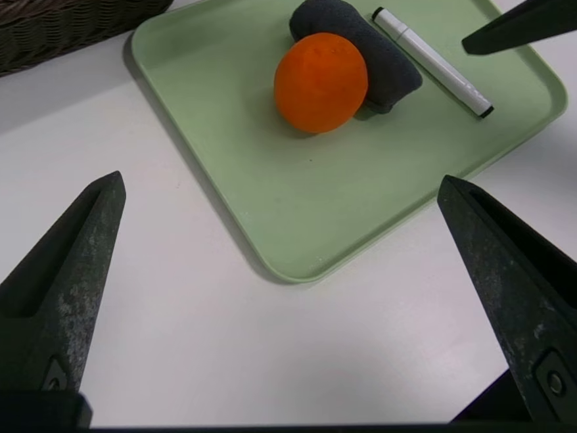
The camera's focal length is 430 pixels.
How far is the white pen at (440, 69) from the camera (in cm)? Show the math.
Actual size ~ 15.0 cm
Endpoints: (375, 11), (489, 113)
Size in the image = sqrt((489 - 375)**2 + (113 - 11)**2) = 153 px
Depth = focal length * actual size / size in the image = 430 * 15.0 / 153 = 42.2 cm
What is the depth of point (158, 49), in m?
0.379
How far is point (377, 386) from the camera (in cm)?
31.3
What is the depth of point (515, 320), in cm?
8.8
